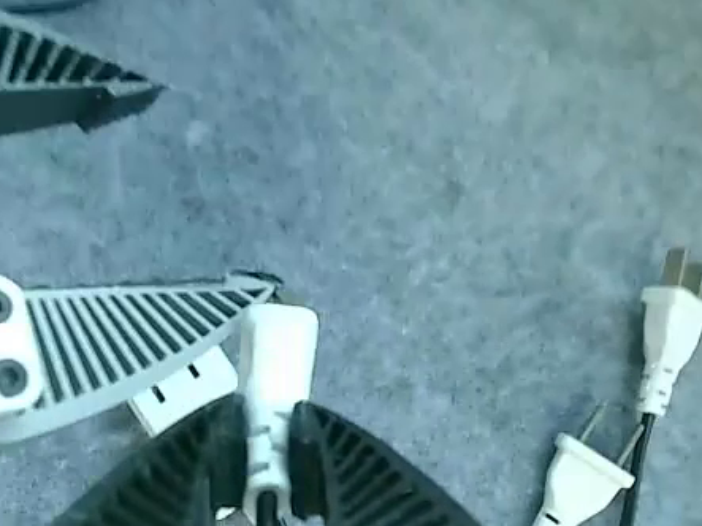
(1) Depth of point (125, 415) minus depth of the white plug at (274, 344)?
Solution: 82 mm.
(2) What's the range from the camera to point (576, 182)?
Solution: 249 mm.
(3) Where along the depth axis is point (523, 461), counting from the camera?
Solution: 225 mm.
